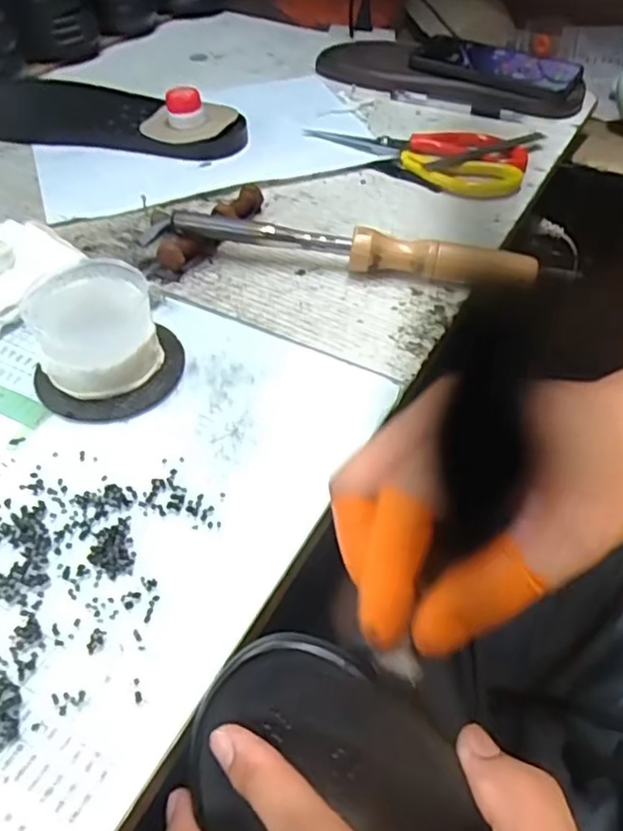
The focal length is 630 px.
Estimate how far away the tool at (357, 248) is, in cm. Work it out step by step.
Edges: (171, 227), (539, 272)
Physical span across the view ≈ 25.8 cm
Apparent span = √((539 − 171)² + (272 − 227)²) = 371 px
Distance from the camera = focal length × physical span ÷ apparent span = 630 × 25.8 ÷ 371 = 43.8 cm
